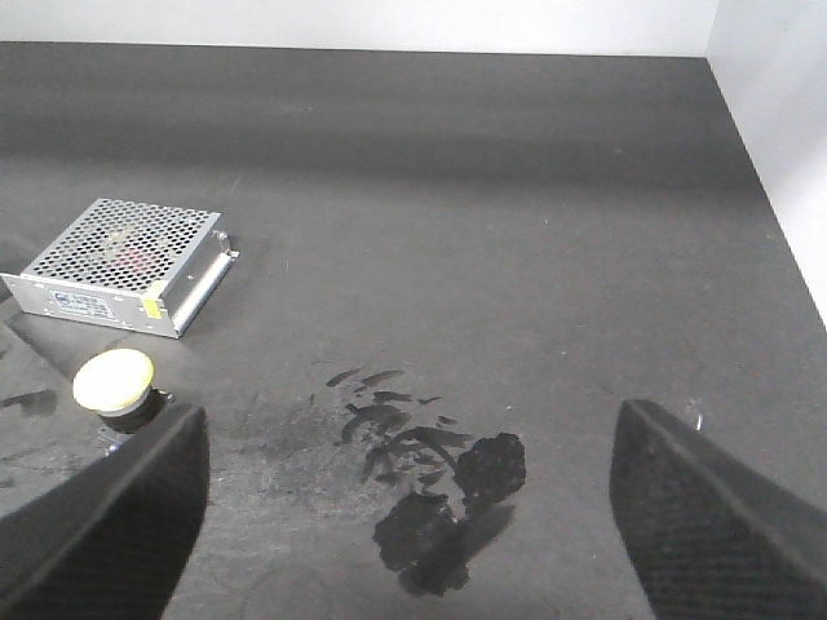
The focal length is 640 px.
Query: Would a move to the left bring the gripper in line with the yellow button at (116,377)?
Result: yes
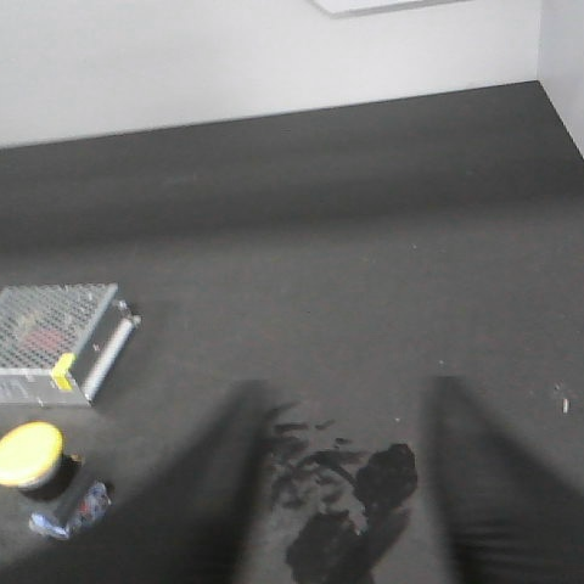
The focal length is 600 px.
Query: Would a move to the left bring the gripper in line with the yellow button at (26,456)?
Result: yes
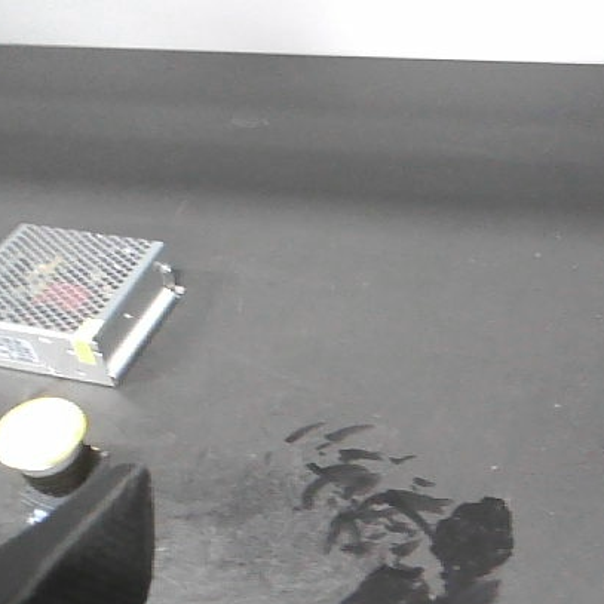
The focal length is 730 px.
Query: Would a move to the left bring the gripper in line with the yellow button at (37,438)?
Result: yes
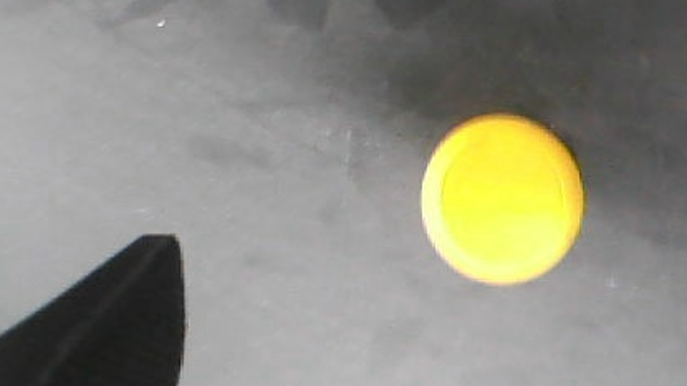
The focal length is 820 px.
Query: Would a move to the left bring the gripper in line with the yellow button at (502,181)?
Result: no
